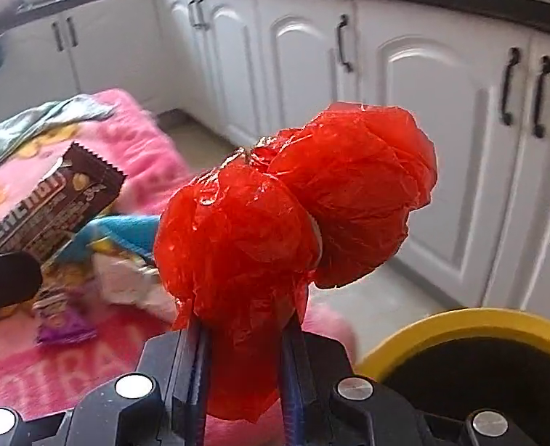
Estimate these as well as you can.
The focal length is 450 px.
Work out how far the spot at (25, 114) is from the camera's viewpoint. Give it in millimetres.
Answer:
Roughly 742 mm.
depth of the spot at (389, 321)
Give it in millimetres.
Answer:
The depth is 1021 mm.
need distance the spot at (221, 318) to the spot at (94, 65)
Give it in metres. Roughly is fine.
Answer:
Approximately 1.88 m.
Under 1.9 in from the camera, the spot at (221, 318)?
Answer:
No.
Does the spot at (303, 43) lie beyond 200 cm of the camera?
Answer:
No.
